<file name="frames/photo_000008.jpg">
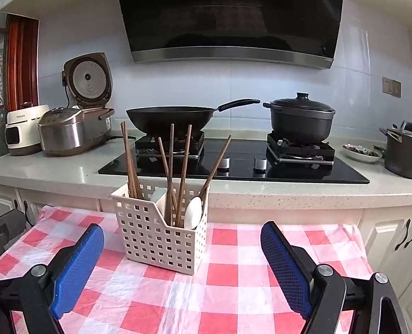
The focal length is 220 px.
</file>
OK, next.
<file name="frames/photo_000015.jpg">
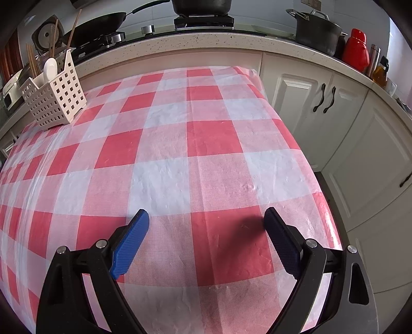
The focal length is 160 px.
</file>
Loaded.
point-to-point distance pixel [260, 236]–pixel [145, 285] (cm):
9.4
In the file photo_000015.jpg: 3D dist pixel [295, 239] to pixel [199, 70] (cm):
37.7
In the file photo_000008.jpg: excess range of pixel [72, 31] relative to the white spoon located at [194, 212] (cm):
56.6
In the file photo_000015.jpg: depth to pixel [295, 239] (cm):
7.3
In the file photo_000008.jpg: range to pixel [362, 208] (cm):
48.3
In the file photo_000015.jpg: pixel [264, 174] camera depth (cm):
14.3
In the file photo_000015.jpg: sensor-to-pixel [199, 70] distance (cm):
32.3
